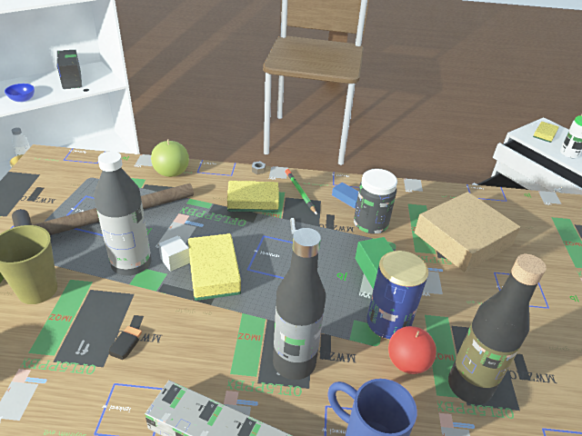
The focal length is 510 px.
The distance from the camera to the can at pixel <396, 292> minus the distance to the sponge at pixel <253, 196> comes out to -26.3cm.
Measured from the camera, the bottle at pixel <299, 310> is 59.2cm away.
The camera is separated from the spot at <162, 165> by 97.5cm.
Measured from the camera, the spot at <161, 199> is 93.1cm away.
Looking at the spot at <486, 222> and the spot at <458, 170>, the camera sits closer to the spot at <486, 222>.
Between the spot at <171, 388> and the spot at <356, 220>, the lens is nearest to the spot at <171, 388>.
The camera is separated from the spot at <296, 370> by 66.7cm.
